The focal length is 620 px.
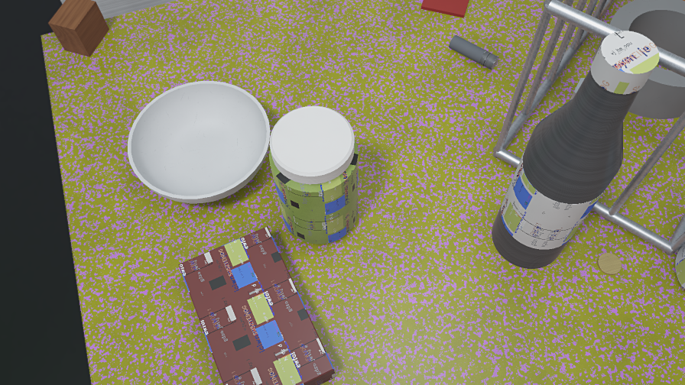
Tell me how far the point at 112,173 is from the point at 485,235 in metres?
0.342

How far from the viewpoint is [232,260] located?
496 millimetres

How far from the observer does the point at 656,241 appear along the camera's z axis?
1.688 feet

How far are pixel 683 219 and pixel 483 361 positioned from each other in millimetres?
215

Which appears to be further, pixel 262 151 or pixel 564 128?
pixel 262 151

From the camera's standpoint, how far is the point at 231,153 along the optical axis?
0.574m

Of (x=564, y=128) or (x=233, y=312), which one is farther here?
(x=233, y=312)

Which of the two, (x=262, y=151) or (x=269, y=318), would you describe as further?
(x=262, y=151)

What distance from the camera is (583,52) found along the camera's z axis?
62.8cm

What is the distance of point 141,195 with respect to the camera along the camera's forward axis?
0.559 metres

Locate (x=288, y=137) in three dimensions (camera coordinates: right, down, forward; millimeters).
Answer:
(-39, -39, 445)

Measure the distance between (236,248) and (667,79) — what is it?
0.405m

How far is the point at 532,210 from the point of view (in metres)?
0.441

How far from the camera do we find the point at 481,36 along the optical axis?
0.642m

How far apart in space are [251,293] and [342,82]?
0.242 meters

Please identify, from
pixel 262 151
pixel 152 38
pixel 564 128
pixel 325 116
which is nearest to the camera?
pixel 564 128

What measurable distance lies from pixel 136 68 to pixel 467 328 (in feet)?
1.358

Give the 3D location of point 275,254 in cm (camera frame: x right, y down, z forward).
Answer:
(-5.4, 5.0, 49.8)

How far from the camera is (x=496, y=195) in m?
0.550

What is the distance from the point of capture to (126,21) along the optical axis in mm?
664

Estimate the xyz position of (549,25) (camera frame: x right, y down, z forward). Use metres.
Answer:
(0.217, -0.175, 0.647)

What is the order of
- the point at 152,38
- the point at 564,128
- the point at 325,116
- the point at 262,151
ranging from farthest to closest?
1. the point at 152,38
2. the point at 262,151
3. the point at 325,116
4. the point at 564,128

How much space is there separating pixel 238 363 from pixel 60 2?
1466 millimetres
